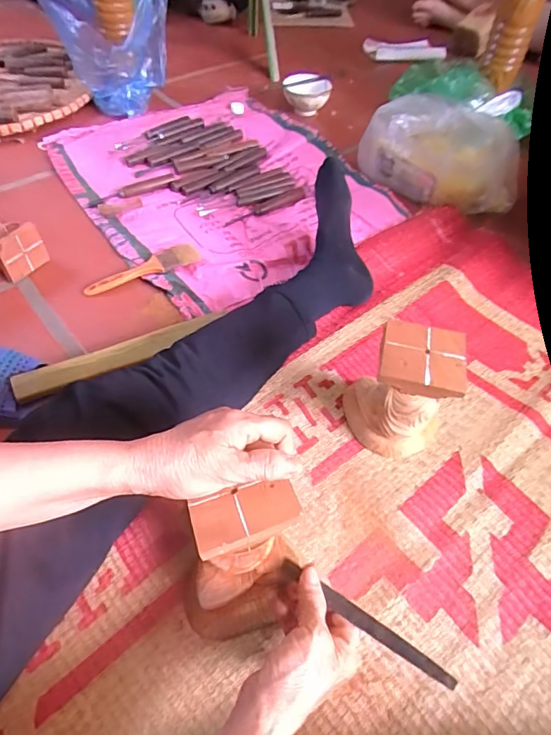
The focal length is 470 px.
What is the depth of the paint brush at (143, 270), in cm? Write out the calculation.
Opposite edges: (84, 290), (198, 252)
True size parallel to the image plane ≈ 18.6 cm
Size in the image = √((198 − 84)² + (290 − 252)²) = 120 px
Depth = focal length × true size / size in the image = 470 × 18.6 / 120 = 72.8 cm
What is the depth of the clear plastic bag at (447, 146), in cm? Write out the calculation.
Opposite edges: (361, 136), (518, 169)
True size parallel to the image plane ≈ 28.9 cm
Size in the image = √((518 − 361)² + (169 − 136)²) = 160 px
Depth = focal length × true size / size in the image = 470 × 28.9 / 160 = 84.9 cm
